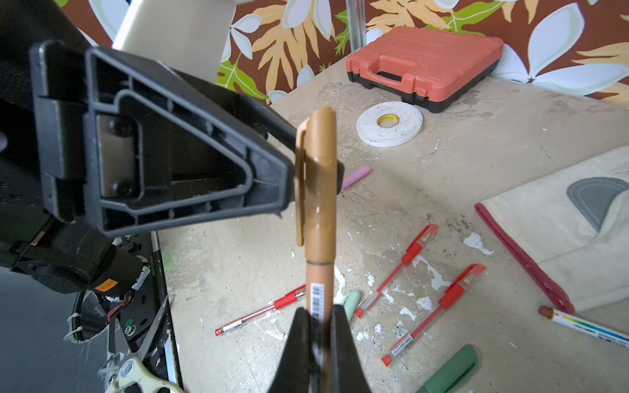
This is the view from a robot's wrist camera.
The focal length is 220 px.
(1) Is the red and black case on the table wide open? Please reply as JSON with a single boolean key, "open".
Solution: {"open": false}
(2) What's the z-distance of the point at (318, 163) from the camera? [cm]
Solution: Approximately 8.6 cm
(3) Estimate depth: the point at (319, 272). [cm]
Solution: Approximately 8.6 cm
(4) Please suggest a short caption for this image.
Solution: Gripper holding a tan pen
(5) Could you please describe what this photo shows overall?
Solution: A dark gripper holds a tan capped pen or marker upright above a worn, pale tabletop. Several other pens and markers are scattered on the table, along with a roll of tape, a red and black case and a cream cloth item with a red edge. Behind them is a reddish-brown surface with a bold leaf pattern.
(6) Now find how far the point at (318, 163) is from the point at (319, 272). [cm]
Solution: Approximately 4.0 cm
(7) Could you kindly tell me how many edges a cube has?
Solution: A cube has 12 edges.
